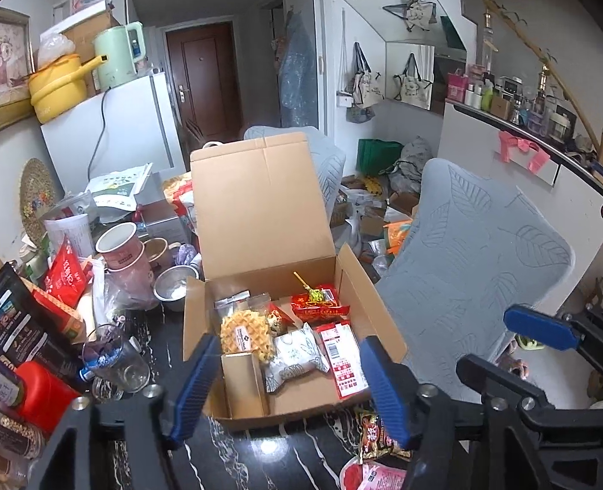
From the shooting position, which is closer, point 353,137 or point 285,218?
point 285,218

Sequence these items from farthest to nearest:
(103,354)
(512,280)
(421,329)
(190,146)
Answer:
1. (190,146)
2. (421,329)
3. (512,280)
4. (103,354)

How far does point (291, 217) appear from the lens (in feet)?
1.51

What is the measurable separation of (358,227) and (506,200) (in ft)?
3.89

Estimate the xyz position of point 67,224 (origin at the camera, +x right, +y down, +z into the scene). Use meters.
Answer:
(-0.493, -0.059, 0.393)

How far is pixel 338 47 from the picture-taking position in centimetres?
147.7

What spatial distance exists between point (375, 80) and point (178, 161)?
1.68 meters

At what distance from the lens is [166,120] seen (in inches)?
31.28

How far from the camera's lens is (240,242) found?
43.9 cm

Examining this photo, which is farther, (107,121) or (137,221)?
(107,121)

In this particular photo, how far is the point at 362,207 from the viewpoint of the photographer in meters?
1.77

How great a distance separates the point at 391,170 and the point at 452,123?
2.386 feet

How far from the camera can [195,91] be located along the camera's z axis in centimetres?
298.1

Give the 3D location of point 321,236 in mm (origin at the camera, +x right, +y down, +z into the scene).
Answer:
(36, -14, 462)

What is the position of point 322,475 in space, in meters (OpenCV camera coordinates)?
(0.034, 0.307, 0.252)

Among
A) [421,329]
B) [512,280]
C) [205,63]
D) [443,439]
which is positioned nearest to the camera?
[443,439]

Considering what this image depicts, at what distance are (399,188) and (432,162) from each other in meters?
1.39

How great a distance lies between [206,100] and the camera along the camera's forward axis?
10.291ft

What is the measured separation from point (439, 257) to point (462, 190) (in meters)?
0.18

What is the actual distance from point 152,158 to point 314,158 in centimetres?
63.7

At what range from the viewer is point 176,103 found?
294.3 cm

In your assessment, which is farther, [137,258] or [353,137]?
[353,137]

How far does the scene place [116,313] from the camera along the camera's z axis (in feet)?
1.22
